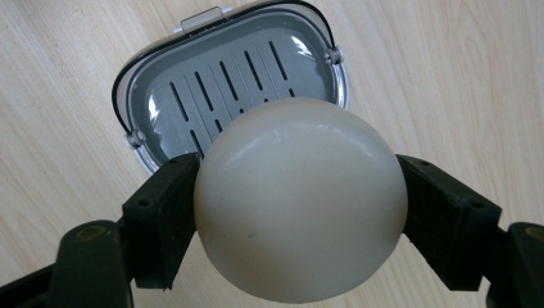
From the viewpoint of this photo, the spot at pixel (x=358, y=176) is 7.6 centimeters away.
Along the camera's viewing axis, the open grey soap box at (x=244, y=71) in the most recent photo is 17.7 centimeters out.
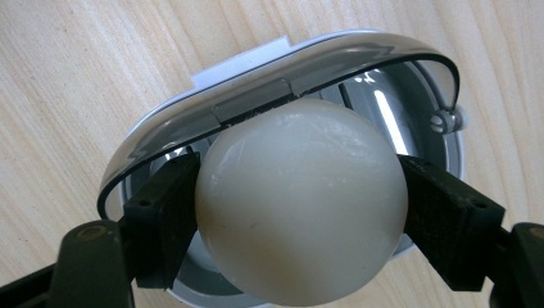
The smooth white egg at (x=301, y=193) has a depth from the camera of 7.7 centimeters.
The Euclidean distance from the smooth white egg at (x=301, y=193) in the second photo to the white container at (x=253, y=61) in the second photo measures 8.0 centimeters.
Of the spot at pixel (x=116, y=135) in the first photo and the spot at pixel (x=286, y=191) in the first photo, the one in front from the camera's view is the spot at pixel (x=286, y=191) in the first photo.
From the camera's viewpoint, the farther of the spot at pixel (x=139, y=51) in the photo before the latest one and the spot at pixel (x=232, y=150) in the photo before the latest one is the spot at pixel (x=139, y=51) in the photo before the latest one.
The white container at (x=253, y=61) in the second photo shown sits 13.3 centimeters from the camera.
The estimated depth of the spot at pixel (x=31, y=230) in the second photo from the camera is 15.2 centimeters.
